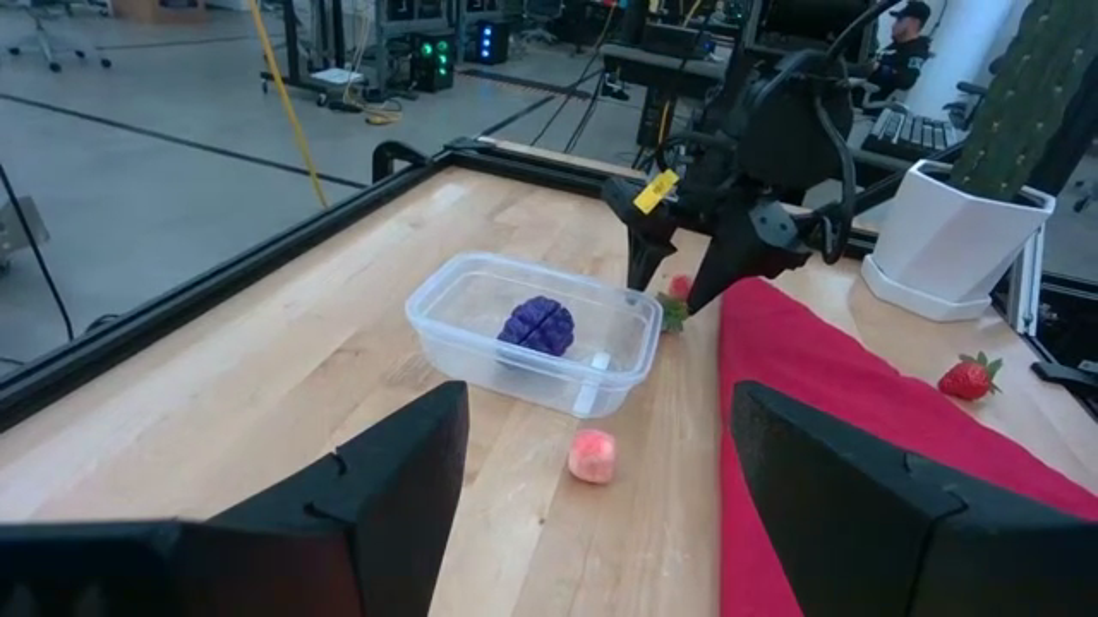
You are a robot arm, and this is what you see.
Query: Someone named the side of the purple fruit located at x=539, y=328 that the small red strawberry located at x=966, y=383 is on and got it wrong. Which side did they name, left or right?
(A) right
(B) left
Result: B
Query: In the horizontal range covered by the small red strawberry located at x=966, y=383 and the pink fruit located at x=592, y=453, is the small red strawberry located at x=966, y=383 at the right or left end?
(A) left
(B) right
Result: B
